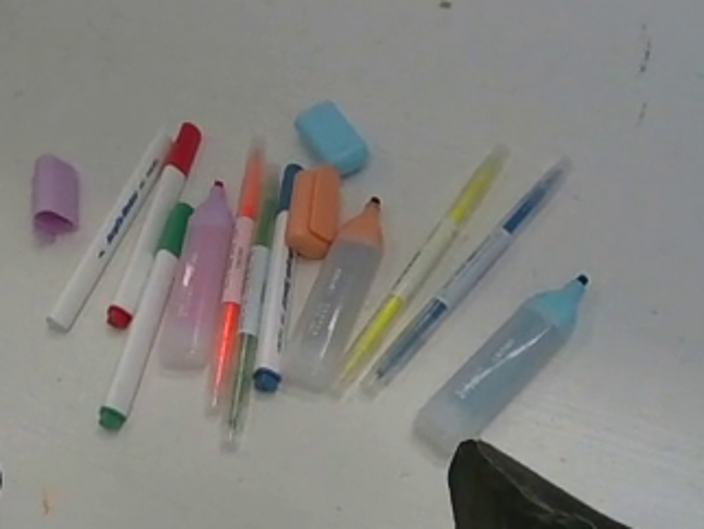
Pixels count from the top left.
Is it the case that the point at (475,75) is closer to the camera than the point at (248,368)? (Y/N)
N
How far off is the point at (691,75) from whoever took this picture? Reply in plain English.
Depth: 0.461 meters.
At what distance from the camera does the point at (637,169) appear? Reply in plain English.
Depth: 0.433 meters.
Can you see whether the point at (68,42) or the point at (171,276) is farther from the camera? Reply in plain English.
the point at (68,42)
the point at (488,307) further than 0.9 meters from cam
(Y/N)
N
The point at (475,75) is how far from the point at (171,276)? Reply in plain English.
About 0.193 meters, straight-line.
